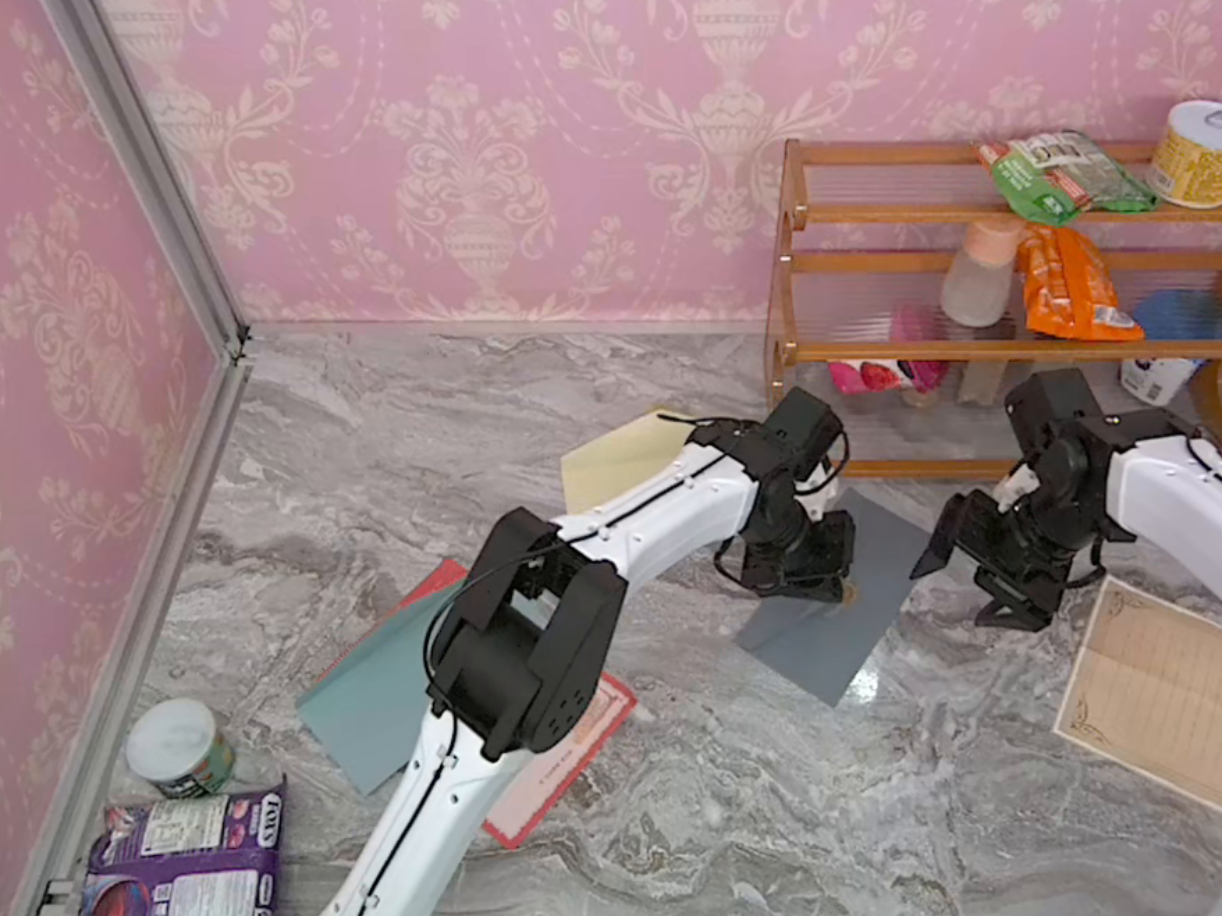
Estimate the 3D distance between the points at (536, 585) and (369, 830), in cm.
34.6
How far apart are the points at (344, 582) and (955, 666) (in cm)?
59.1
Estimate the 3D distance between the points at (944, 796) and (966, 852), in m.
0.05
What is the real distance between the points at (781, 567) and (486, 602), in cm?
33.9
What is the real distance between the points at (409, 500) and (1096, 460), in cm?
68.2
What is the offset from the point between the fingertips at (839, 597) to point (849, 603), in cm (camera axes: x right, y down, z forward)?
1.0, 0.6, 0.4
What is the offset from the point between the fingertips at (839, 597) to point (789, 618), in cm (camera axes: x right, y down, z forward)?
-5.0, 1.8, -1.1
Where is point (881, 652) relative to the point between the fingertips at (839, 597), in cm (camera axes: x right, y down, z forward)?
3.4, 4.6, -2.9
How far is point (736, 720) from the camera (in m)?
0.93
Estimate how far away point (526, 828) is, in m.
0.86
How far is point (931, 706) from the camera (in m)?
0.93
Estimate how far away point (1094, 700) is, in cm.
93.6
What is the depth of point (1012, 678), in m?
0.95
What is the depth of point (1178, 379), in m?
1.10
